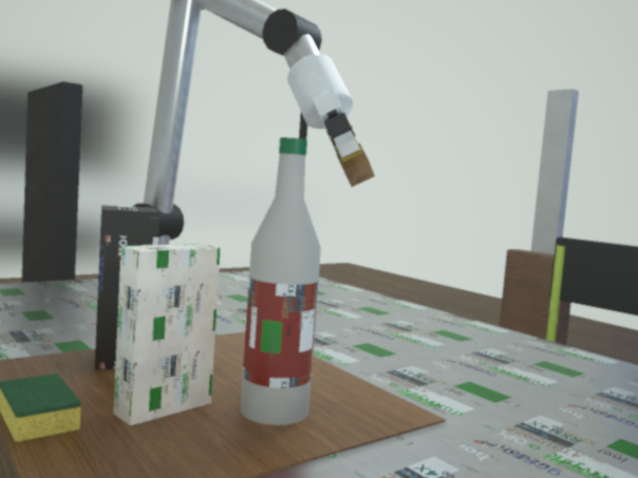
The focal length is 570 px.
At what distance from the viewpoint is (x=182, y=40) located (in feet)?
2.70

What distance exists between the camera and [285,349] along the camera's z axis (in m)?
0.60

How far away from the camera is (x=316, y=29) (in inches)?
31.68

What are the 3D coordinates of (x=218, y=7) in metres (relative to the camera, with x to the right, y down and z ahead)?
(-0.144, -0.329, 0.805)

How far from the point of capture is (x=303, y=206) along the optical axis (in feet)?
2.00

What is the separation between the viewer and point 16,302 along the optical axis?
1.04 meters

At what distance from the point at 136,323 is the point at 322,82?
37.2 centimetres

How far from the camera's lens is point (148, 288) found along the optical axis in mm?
568

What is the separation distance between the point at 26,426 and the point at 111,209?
0.920 feet

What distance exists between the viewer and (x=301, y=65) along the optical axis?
0.74 meters

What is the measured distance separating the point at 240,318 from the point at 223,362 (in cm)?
26.2

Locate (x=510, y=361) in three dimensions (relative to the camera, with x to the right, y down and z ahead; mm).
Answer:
(302, 193, 911)

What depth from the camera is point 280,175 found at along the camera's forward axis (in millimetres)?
604

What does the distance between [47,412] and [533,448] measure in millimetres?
486

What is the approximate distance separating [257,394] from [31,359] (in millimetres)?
338

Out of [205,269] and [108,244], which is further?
[108,244]

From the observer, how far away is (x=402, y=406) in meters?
0.68

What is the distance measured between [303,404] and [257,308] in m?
0.12

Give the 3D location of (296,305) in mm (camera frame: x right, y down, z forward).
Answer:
(-24, 69, 594)
